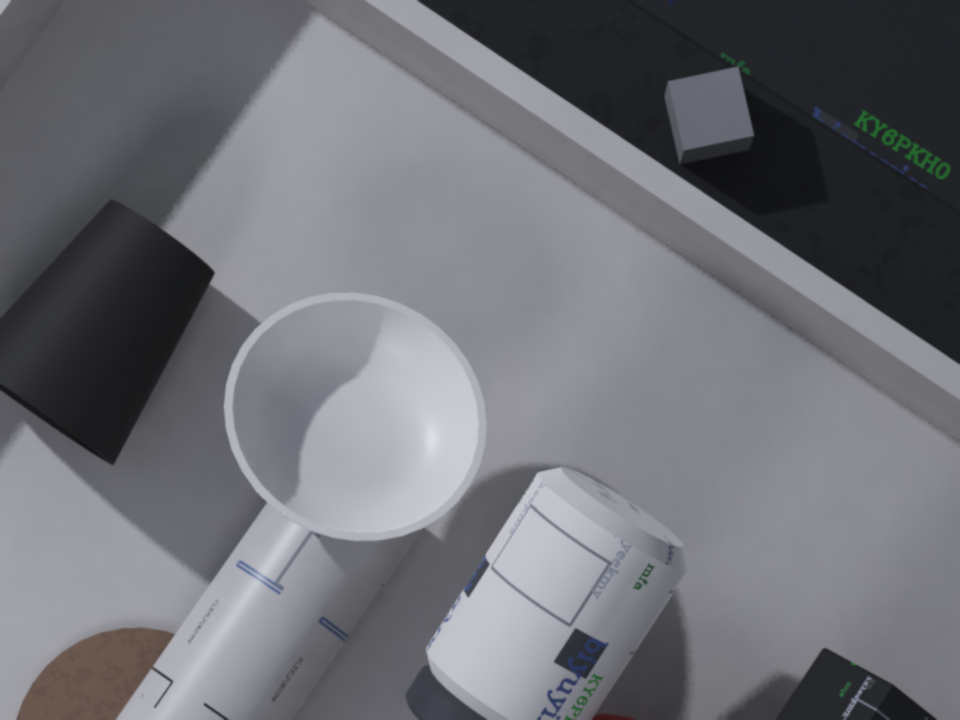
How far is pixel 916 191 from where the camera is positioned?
4.658ft

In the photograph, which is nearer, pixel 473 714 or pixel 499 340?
pixel 473 714

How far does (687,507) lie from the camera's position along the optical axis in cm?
139.9

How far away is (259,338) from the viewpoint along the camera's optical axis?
1.328m

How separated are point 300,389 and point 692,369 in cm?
15.9

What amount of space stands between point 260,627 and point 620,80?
261 mm

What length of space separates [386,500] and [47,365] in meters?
0.133

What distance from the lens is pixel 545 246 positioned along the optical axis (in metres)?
1.413

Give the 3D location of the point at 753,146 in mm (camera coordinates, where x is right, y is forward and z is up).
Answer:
(106, 1422, 82)

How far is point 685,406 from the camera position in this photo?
140.5cm

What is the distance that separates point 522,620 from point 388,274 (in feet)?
0.618

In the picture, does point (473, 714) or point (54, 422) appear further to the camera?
point (54, 422)

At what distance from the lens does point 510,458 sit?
4.599ft

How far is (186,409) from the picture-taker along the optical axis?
1405 mm

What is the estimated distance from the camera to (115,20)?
56.13 inches

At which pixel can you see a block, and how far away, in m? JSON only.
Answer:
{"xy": [709, 115], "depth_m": 1.396}

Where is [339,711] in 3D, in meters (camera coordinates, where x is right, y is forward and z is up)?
(-0.053, 1.388, -0.133)
